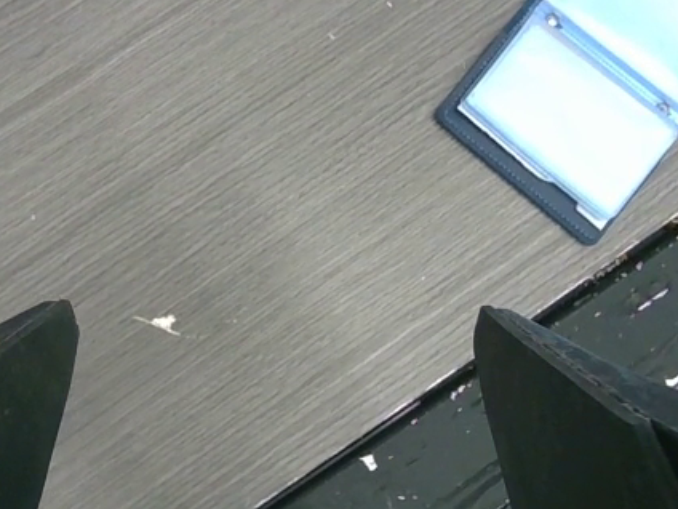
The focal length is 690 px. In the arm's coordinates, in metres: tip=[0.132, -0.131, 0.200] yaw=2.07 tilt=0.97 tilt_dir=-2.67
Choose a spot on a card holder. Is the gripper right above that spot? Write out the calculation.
Card holder: at (576, 101)
Going straight down, the gripper lands at: (264, 308)
Error right in the image ≈ 0.154 m
Error up in the image ≈ 0.101 m
Image right, in the arm's axes = (cos(yaw), sin(yaw)) = (cos(2.07), sin(2.07)) = (-0.479, 0.878)
Image up, in the arm's axes = (-sin(yaw), cos(yaw)) = (-0.878, -0.479)
Move = error right × image right + error up × image up = 0.154 × (-0.479, 0.878) + 0.101 × (-0.878, -0.479) = (-0.162, 0.087) m
New position = tip + move = (0.132, -0.131) + (-0.162, 0.087) = (-0.030, -0.044) m
Length of the move = √((-0.162)² + 0.087²) = 0.184 m
Lined up (within 0.02 m)? 0.184 ≥ 0.02, so no
